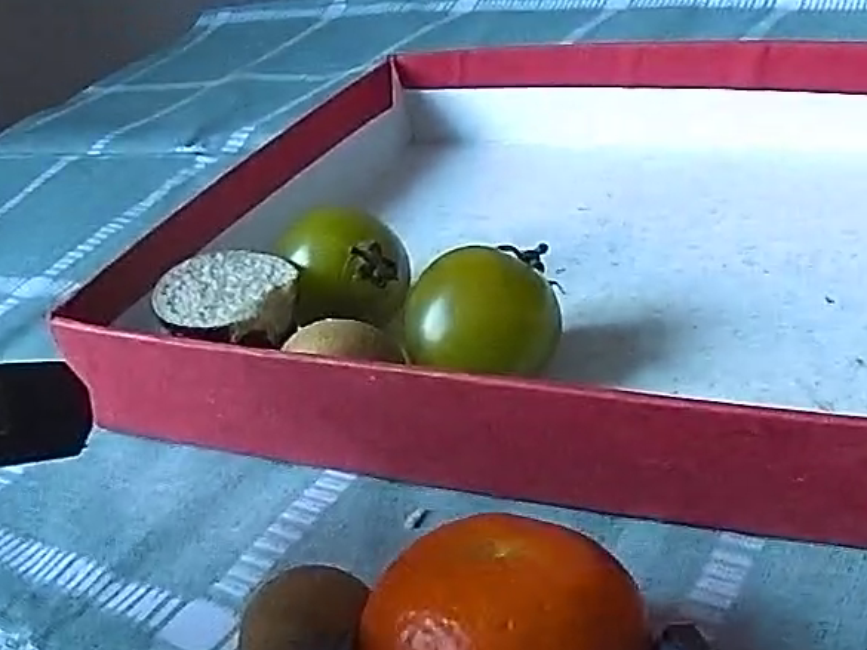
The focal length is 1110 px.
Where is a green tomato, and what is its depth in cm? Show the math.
Pixel: (486, 311)
Edge pixels: (407, 308), (561, 312)
Apparent size = √((561 - 407)² + (312 - 308)²) = 154 px
Actual size ≈ 3.3 cm
Depth = focal length × actual size / apparent size = 1110 × 3.3 / 154 = 23.8 cm
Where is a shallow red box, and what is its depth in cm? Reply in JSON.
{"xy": [660, 157], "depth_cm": 34.7}
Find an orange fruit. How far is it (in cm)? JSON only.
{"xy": [503, 638], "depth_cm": 12.3}
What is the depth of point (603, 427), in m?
0.20
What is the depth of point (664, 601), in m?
0.19
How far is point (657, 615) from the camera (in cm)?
18.9
